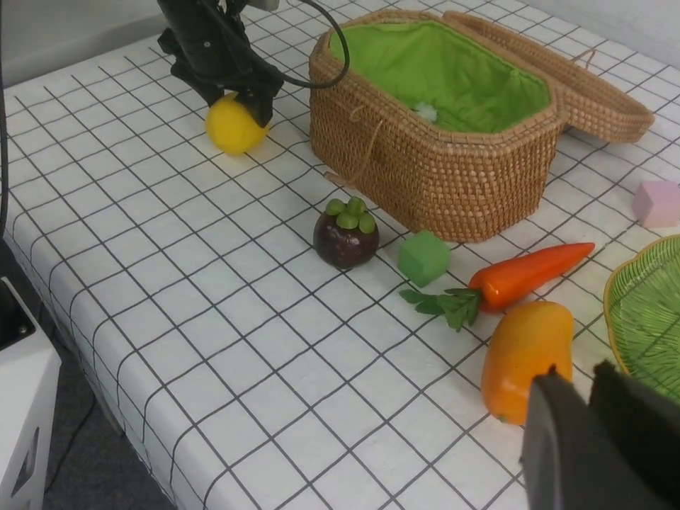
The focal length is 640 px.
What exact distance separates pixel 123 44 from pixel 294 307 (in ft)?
1.998

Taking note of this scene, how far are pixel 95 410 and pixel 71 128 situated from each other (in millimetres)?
815

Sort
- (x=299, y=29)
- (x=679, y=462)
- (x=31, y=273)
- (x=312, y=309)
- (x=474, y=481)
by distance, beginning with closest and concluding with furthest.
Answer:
(x=679, y=462) → (x=474, y=481) → (x=312, y=309) → (x=31, y=273) → (x=299, y=29)

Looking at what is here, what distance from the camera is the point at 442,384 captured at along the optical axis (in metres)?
0.537

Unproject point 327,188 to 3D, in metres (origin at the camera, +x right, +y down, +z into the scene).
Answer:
(-0.014, -0.075, 0.717)

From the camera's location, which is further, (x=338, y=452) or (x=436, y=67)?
(x=436, y=67)

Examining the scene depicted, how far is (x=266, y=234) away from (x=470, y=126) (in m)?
0.273

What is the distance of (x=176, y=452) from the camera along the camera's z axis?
510mm

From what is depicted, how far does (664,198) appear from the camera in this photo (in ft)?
2.162

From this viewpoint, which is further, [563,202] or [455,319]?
[563,202]

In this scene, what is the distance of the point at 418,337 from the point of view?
1.876 ft

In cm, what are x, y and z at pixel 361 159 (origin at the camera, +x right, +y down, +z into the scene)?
(2.3, -10.1, 67.5)

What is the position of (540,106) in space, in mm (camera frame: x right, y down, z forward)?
(197, -146, 639)

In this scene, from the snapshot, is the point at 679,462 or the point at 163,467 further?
the point at 163,467

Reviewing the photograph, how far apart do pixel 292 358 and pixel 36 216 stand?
33.7cm

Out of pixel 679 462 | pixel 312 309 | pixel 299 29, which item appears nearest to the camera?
pixel 679 462

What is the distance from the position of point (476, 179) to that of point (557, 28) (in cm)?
52.4

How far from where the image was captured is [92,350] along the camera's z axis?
0.594m

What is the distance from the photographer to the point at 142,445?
0.569 metres

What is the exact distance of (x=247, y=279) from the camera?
61.9 cm

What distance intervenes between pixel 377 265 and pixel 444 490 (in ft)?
0.762

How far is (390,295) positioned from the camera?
606mm

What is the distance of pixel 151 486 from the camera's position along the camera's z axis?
1283 mm
